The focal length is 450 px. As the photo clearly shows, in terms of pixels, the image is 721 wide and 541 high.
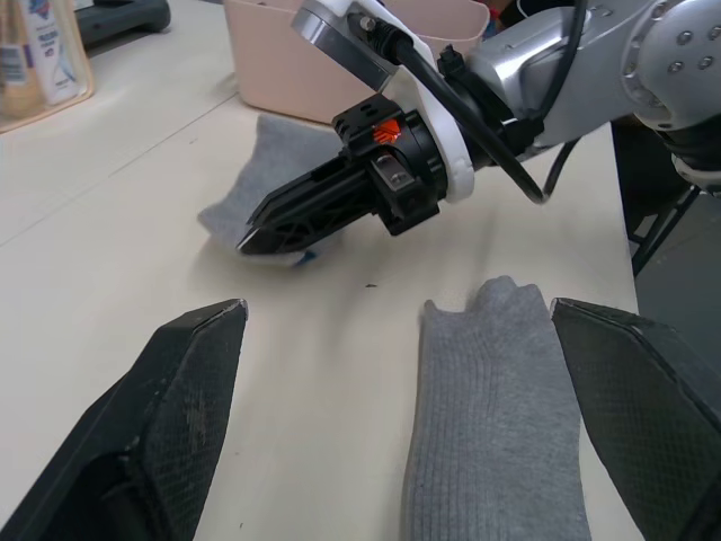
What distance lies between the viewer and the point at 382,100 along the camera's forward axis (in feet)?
0.712

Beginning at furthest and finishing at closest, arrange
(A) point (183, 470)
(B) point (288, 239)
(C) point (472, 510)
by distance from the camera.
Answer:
(B) point (288, 239) > (C) point (472, 510) > (A) point (183, 470)

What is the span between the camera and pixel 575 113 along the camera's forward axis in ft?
0.653

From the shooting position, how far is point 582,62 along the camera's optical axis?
0.185 metres

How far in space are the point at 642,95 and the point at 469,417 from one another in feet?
0.535

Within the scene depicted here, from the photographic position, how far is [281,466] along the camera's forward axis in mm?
184

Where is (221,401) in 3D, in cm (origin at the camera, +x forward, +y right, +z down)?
(8.2, -2.6, 2.5)

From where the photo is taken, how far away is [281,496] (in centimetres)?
17.6

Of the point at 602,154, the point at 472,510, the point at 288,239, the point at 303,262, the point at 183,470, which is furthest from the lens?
the point at 602,154

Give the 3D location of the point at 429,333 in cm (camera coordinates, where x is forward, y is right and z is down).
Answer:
(23.4, 3.6, 3.4)

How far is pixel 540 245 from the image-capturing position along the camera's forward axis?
31.3cm

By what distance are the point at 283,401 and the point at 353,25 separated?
162 millimetres

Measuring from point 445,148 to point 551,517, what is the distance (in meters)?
0.154

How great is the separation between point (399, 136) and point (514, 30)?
0.071 metres

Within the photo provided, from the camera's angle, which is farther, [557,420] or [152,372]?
[557,420]

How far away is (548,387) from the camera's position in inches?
8.43

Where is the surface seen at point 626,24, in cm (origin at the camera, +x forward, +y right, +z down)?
(17.6, 10.6, -9.8)

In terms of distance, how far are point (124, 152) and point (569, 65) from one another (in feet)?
1.129

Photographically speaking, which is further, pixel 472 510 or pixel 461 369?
pixel 461 369

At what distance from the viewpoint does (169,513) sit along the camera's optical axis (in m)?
0.060

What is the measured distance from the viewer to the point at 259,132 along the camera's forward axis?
13.48 inches

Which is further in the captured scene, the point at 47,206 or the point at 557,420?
the point at 47,206

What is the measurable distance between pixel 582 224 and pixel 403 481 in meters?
0.250
